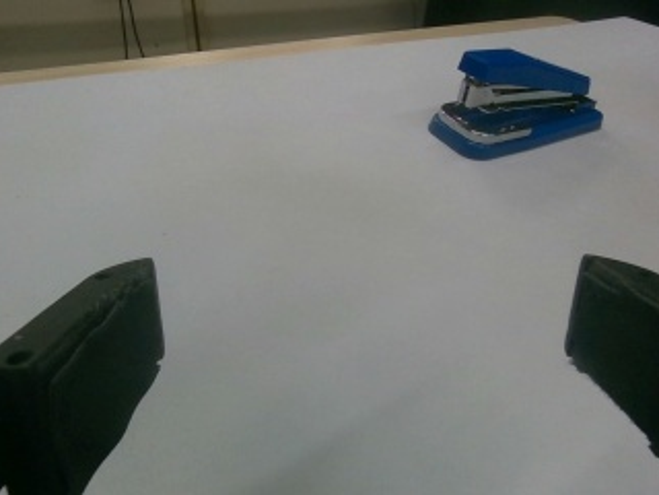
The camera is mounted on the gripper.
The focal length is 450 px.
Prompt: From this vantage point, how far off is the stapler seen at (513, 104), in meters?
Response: 0.309 m or so.

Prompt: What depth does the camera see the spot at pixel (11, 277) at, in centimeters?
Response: Somewhere near 19.6 cm.

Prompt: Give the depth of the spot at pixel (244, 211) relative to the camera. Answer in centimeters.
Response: I'd say 24.3 cm.

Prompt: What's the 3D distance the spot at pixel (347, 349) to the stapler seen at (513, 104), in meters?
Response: It's about 0.225 m.

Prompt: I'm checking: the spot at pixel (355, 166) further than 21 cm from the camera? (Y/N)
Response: Y

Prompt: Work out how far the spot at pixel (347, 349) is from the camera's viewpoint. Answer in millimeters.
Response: The depth is 180 mm.

